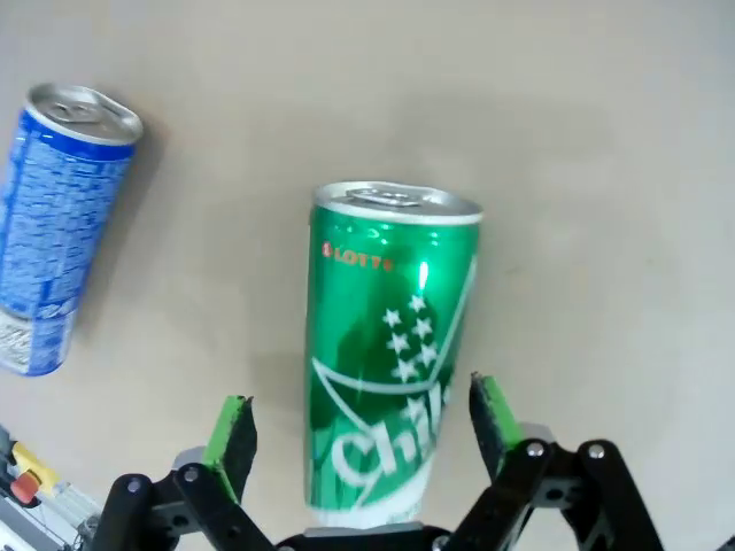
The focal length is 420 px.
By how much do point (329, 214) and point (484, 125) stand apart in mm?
68

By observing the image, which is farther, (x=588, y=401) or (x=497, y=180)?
(x=588, y=401)

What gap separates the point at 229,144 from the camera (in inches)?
5.74

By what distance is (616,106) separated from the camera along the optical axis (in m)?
0.122

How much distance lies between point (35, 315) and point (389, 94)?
0.551 feet

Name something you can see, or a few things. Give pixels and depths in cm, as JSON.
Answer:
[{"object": "green LOTTE can", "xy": [391, 367], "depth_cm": 11.3}]

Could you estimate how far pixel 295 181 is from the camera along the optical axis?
0.148m

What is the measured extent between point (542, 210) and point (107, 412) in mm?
255

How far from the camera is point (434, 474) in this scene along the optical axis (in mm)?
190

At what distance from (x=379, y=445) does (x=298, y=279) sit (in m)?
0.072

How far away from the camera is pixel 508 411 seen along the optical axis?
0.127 metres

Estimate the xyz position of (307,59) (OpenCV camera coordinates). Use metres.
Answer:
(-0.021, -0.081, 0.132)

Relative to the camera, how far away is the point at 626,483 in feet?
0.279

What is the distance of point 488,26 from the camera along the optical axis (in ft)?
0.393

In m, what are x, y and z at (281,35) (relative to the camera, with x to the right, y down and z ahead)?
(-0.030, -0.091, 0.129)

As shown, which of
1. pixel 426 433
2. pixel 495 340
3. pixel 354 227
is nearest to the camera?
pixel 354 227

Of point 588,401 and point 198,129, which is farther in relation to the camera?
point 588,401

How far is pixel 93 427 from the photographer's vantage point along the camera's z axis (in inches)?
8.60
